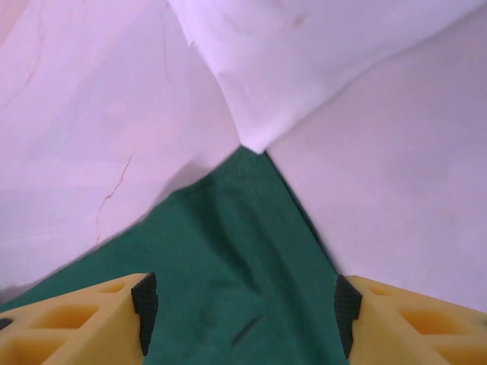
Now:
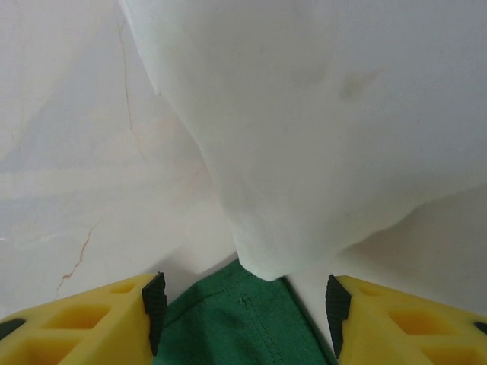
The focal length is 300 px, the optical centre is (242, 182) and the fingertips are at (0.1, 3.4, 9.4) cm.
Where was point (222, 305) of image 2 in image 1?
[228, 184]
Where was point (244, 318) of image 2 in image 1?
[242, 190]
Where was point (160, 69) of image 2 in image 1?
[193, 26]
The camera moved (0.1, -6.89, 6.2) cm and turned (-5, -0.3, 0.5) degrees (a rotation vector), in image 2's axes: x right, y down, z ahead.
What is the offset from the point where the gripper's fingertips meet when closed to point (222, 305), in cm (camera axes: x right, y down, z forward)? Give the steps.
Same point in image 1: (228, 184)
Lens distortion: small
Corrected for the turn = (228, 184) rotated by (5, 0.3, -0.5) degrees = (229, 158)
Parallax in y = 158 - 305 = -147 px
Pixels from centre = 158 - 182 = -24 px
Depth = (focal length · move down - pixels from centre · move ahead) / parallax = (300 · (-6.89) - (-24) · 6.2) / (-147) = (-2067 - (-148.8)) / (-147) = -1918.2 / (-147) = 13.0 cm
Right of the camera = (x - centre x) · depth / focal length = (222 - 242) · 13.0 / 300 = -0.9 cm
Down from the camera = (y - centre y) · depth / focal length = (305 - 182) · 13.0 / 300 = 5.3 cm
Offset = (right, down, depth) - fingertips = (-0.9, 5.3, 13.0) - (0.1, 3.4, 9.4) = (-1.0, 1.9, 3.6) cm
Between the fingers? no
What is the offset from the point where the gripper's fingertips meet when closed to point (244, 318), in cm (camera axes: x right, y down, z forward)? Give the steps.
Same point in image 1: (242, 190)
Lens distortion: small
Corrected for the turn = (242, 190) rotated by (5, 0.3, -0.5) degrees = (244, 164)
Parallax in y = 164 - 318 = -154 px
Pixels from centre = 164 - 182 = -18 px
Depth = (focal length · move down - pixels from centre · move ahead) / parallax = (300 · (-6.89) - (-18) · 6.2) / (-154) = (-2067 - (-111.6)) / (-154) = -1955.4 / (-154) = 12.7 cm
Right of the camera = (x - centre x) · depth / focal length = (244 - 242) · 12.7 / 300 = 0.1 cm
Down from the camera = (y - centre y) · depth / focal length = (318 - 182) · 12.7 / 300 = 5.8 cm
Offset = (right, down, depth) - fingertips = (0.1, 5.8, 12.7) - (0.1, 3.4, 9.4) = (0.0, 2.4, 3.3) cm
Between the fingers? no
